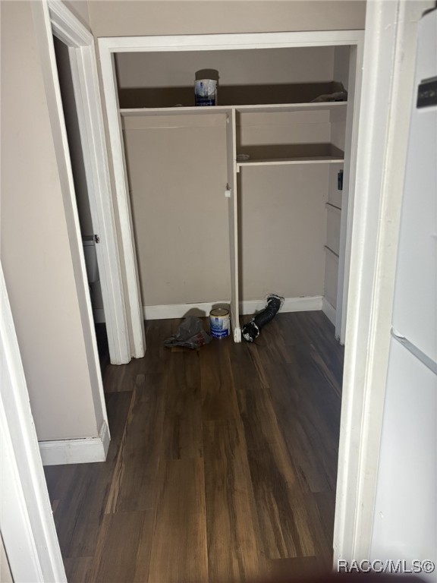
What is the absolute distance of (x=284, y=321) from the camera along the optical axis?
354cm

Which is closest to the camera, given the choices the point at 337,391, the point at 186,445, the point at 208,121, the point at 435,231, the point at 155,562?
the point at 435,231

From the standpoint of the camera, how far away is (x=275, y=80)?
10.3 ft

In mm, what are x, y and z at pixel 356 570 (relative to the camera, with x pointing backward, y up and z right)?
(-1274, -839, 414)

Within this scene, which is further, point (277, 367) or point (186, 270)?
point (186, 270)

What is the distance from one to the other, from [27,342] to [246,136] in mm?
2266

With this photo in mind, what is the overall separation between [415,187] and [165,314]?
9.70 feet

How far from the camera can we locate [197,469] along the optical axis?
6.50 ft

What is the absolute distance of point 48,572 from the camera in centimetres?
121

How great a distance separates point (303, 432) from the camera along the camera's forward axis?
2203mm

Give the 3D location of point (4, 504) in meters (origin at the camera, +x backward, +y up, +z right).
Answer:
(-1.00, -0.50, -0.51)

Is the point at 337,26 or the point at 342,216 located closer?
the point at 337,26

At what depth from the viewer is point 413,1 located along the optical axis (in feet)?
2.63

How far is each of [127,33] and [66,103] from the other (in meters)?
1.00

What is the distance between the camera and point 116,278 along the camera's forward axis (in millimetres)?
2723

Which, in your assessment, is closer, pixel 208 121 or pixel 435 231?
pixel 435 231

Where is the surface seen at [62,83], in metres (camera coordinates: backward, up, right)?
(-3.15, 1.55, -1.16)

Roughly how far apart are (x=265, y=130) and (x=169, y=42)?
1.08 meters

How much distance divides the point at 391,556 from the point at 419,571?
138 millimetres

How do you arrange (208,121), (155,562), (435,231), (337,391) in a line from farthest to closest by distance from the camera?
(208,121)
(337,391)
(155,562)
(435,231)

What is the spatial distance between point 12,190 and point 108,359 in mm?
1658

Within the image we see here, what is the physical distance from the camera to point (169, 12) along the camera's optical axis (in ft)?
7.75

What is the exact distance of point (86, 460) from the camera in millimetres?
2043
